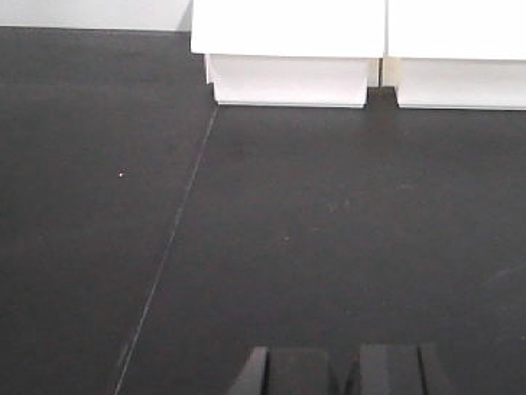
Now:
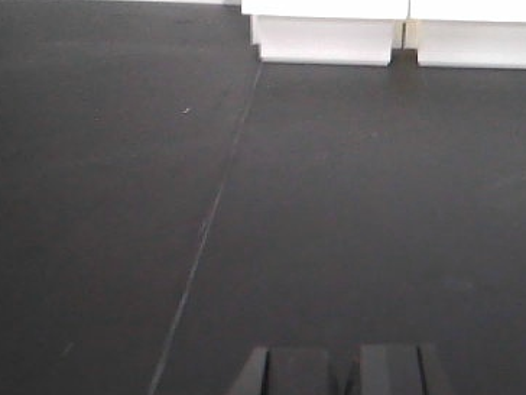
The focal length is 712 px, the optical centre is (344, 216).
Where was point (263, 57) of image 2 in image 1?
[219, 99]
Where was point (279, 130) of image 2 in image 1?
[233, 201]
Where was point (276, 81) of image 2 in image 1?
[234, 128]
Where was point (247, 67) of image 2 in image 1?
[201, 111]
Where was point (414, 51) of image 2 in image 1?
[392, 90]
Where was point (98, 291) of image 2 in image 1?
out of view
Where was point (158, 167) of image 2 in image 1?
[79, 259]
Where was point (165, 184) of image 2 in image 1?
[85, 285]
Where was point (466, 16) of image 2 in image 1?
[452, 53]
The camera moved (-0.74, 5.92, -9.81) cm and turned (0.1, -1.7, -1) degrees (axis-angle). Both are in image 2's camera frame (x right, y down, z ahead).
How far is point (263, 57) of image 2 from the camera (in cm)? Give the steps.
In image 1: (219, 99)
Lens distortion: small
Without the rotation = (219, 99) rotated by (-0.1, 1.7, 1) degrees = (243, 99)
Disparity in y = 99 − 57 = 42 px
Pixels from centre = 99 − 216 = -117 px
Depth = (focal length × move down − pixels from centre × move ahead) ÷ disparity = (712 × 5.92 − (-117) × (-9.81)) ÷ 42 = (4215.04 − 1147.77) ÷ 42 = 3067.27 ÷ 42 = 73.0 cm
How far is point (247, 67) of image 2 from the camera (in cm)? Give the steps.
In image 1: (201, 111)
Lens distortion: small
Without the rotation = (201, 111) rotated by (-0.1, 1.7, 1) degrees = (225, 111)
Disparity in y = 111 − 67 = 44 px
Pixels from centre = 111 − 216 = -105 px
Depth = (focal length × move down − pixels from centre × move ahead) ÷ disparity = (712 × 5.92 − (-105) × (-9.81)) ÷ 44 = (4215.04 − 1030.05) ÷ 44 = 3184.99 ÷ 44 = 72.4 cm
